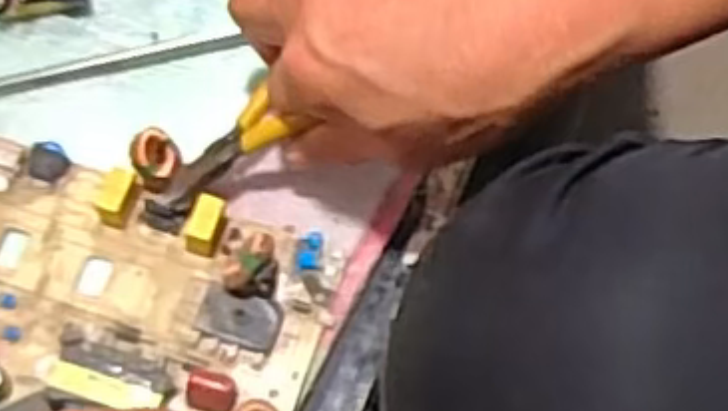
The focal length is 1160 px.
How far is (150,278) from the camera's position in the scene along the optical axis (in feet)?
1.438

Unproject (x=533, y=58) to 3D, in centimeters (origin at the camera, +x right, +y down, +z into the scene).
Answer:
(5.1, -4.5, 35.2)

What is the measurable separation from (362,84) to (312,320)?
0.106m

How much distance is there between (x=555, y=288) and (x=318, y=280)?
0.593ft

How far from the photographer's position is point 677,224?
277 millimetres

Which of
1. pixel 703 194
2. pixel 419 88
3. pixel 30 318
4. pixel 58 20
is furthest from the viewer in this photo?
pixel 58 20

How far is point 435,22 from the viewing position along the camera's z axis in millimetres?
364

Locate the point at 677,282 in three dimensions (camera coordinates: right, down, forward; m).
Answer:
(0.073, 0.018, 0.269)

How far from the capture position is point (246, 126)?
1.430ft

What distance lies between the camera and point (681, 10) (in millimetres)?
335

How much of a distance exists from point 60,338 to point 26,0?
0.144 meters

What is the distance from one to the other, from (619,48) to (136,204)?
19.8cm

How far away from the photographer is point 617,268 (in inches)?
10.72

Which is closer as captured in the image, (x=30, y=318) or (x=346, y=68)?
(x=346, y=68)

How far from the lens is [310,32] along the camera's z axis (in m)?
0.376

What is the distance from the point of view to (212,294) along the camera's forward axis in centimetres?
43.2

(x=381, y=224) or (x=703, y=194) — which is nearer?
(x=703, y=194)

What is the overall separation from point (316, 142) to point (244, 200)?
4.9 cm

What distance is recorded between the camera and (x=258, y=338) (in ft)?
1.403

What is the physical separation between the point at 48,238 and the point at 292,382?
0.109m

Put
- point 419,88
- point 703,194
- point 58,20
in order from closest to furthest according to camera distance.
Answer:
point 703,194 < point 419,88 < point 58,20

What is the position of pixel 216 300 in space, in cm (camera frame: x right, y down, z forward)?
(-5.5, 3.5, 43.0)

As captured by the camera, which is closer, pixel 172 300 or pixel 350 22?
pixel 350 22
